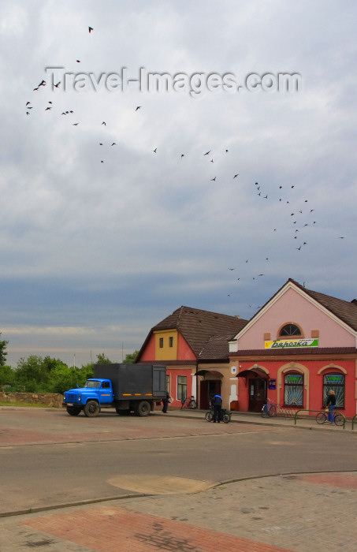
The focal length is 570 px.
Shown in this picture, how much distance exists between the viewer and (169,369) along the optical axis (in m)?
44.7

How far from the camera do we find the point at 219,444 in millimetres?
19234

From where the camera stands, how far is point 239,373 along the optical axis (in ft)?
122

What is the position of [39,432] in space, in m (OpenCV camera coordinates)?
(-5.21, 5.84, 21.23)

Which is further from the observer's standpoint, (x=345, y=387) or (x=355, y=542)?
(x=345, y=387)

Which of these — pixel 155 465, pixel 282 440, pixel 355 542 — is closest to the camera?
pixel 355 542

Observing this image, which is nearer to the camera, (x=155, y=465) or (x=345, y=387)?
(x=155, y=465)

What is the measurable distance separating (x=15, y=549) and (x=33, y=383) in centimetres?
5651

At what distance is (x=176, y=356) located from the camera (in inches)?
1756

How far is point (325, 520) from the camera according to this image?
334 inches

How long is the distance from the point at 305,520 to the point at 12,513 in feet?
14.2

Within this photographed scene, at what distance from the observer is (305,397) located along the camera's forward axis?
1367 inches

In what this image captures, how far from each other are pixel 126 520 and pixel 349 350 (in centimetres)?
2711

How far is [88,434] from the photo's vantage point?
2123cm

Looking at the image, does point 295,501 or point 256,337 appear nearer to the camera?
point 295,501

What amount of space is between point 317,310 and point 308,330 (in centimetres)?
139

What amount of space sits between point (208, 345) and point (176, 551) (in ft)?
124

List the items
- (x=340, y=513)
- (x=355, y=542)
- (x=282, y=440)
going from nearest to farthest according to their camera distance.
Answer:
(x=355, y=542) → (x=340, y=513) → (x=282, y=440)

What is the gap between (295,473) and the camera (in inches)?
514

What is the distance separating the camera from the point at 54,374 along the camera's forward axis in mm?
60531

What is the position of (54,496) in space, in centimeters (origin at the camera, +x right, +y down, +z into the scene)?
(-210, 374, 967)

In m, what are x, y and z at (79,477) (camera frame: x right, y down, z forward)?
(-2.04, 4.13, 11.67)

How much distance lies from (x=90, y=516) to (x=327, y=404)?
23.8 metres
